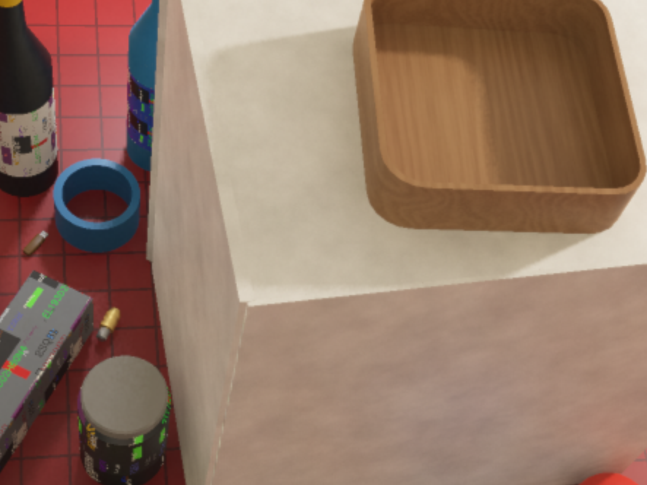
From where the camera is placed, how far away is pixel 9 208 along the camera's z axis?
1.356m

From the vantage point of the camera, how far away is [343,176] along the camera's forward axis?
849mm

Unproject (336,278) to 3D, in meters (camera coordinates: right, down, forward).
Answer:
(0.009, 0.024, 0.804)

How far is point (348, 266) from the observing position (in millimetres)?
810

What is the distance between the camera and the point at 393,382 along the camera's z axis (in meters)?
0.939

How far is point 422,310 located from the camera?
0.840 meters

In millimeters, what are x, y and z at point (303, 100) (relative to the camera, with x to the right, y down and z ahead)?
(-15, -103, 880)

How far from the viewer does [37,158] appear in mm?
1314

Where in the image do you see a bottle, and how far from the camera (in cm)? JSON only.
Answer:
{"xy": [16, 95], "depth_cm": 121.6}

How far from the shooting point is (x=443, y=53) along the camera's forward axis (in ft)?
3.020

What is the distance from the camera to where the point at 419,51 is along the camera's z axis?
3.011 ft
